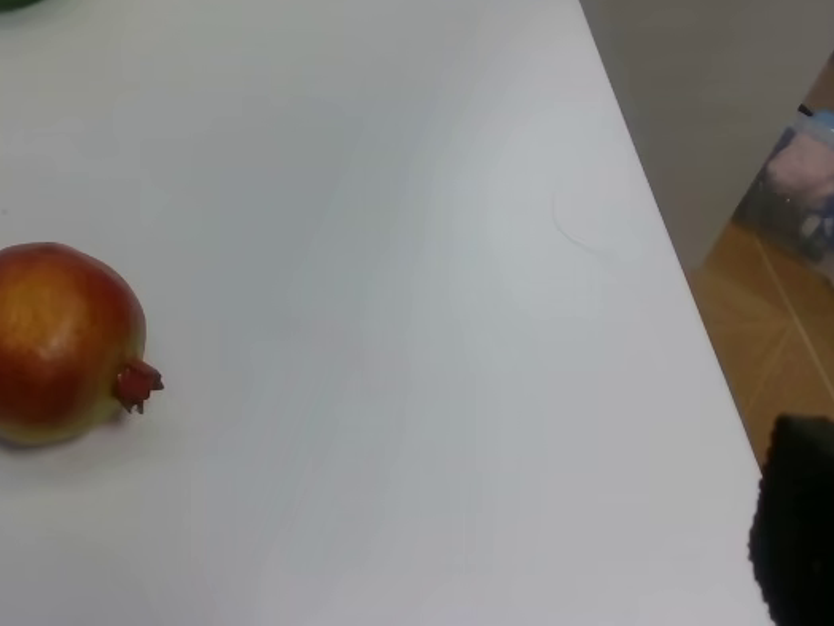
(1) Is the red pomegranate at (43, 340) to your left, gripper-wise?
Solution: Yes.
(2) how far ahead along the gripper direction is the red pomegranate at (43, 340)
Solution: 202 millimetres.
